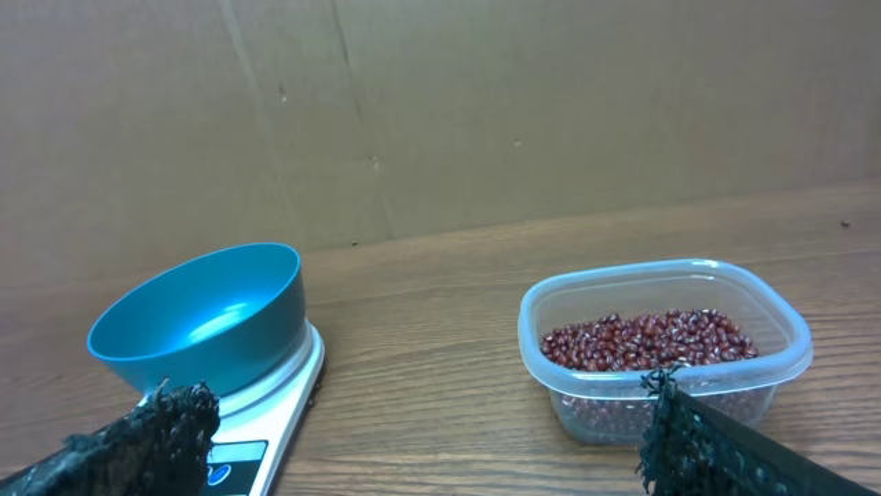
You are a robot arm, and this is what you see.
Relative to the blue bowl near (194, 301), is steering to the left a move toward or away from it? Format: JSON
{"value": "toward"}
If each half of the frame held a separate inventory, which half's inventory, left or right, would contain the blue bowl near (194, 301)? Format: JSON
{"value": "left"}
